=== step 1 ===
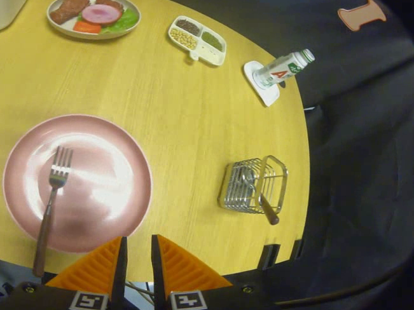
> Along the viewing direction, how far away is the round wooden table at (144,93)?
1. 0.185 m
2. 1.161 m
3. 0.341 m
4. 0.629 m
3
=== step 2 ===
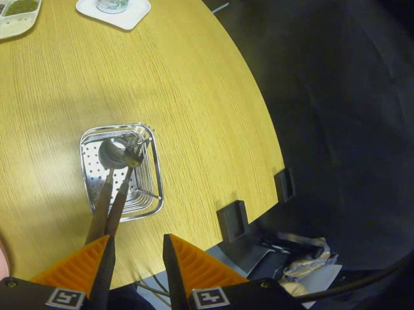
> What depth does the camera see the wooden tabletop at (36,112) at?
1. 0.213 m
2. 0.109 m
1
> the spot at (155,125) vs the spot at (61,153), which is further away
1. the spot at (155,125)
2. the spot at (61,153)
1
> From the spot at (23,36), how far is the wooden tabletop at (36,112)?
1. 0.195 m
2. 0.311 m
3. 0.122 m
1
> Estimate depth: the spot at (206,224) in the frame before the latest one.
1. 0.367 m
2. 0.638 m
1
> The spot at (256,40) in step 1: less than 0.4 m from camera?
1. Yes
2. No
2
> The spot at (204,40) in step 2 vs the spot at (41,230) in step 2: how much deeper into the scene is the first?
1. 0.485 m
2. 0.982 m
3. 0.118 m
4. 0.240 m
4
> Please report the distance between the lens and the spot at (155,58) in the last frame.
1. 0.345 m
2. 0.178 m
1
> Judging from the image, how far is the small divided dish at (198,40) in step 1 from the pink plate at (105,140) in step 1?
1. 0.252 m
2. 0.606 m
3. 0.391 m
3
